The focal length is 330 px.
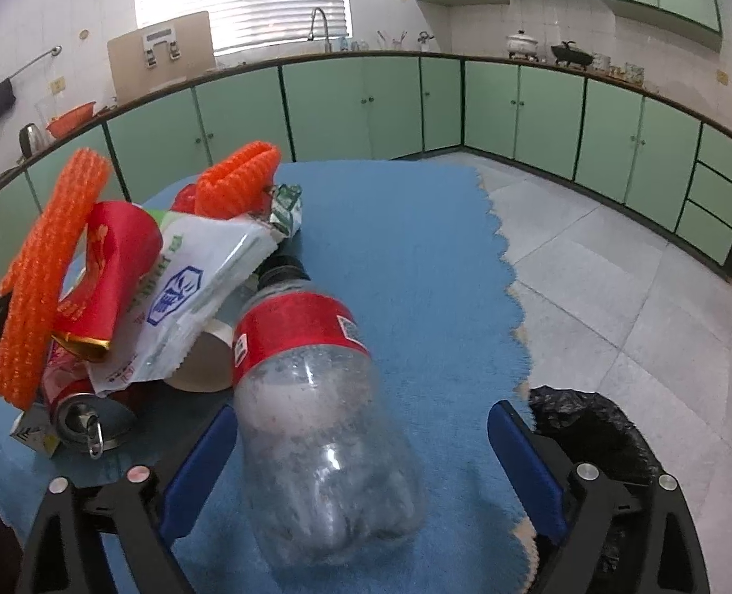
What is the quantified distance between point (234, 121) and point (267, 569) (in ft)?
5.493

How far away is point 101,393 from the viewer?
102 millimetres

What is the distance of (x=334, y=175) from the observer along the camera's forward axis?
0.422m

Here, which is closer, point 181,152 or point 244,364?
point 244,364

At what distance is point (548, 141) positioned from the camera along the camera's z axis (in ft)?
5.502

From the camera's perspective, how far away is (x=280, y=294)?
0.138m

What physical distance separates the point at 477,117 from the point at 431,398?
2458 millimetres

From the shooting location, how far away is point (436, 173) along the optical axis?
0.394 metres

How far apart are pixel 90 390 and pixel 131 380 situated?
37 mm

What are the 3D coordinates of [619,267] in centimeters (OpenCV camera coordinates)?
(106.5, -14.0, 106.4)

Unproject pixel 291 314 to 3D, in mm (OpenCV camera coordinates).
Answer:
(-29, 7, 127)

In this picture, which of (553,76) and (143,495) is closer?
(143,495)

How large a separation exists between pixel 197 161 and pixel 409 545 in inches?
65.18

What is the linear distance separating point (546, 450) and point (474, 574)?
0.064 meters

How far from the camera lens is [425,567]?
91 mm

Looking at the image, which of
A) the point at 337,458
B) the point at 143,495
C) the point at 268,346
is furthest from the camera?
the point at 268,346

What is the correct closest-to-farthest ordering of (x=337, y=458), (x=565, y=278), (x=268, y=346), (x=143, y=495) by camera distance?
1. (x=143, y=495)
2. (x=337, y=458)
3. (x=268, y=346)
4. (x=565, y=278)

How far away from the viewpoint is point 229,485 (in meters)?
0.125

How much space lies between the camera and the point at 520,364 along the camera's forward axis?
0.522ft

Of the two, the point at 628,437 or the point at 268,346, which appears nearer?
the point at 268,346

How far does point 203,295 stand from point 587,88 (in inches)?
83.69

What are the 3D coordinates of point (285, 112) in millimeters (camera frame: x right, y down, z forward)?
(-408, -951, 1450)

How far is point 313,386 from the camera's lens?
103 millimetres
